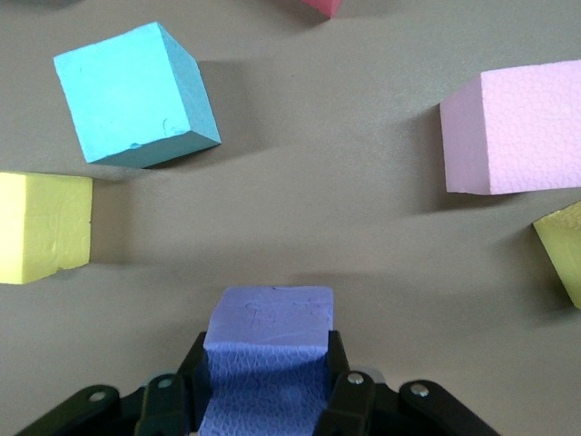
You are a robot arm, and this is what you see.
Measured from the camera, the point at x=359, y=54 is 0.23 metres away.
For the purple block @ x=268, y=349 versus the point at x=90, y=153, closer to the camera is the purple block @ x=268, y=349.
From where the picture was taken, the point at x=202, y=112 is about 0.22 metres away.
